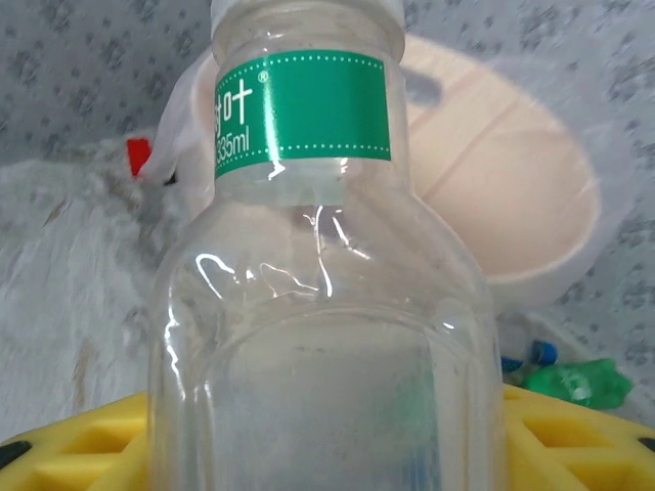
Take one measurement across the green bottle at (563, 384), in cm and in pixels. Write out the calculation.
Real size ≈ 12.7 cm
Edges: (524, 384), (631, 384)
Apparent size = 631 - 524 = 107 px
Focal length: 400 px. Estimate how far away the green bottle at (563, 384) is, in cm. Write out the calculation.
Distance from the camera = focal length · real size / apparent size = 400 · 12.7 / 107 = 47.5 cm
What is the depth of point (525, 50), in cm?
47.3
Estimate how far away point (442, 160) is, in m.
0.39
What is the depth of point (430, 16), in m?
0.54
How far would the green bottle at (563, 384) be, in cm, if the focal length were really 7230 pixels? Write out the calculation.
Distance from the camera = focal length · real size / apparent size = 7230 · 12.7 / 107 = 858.1 cm
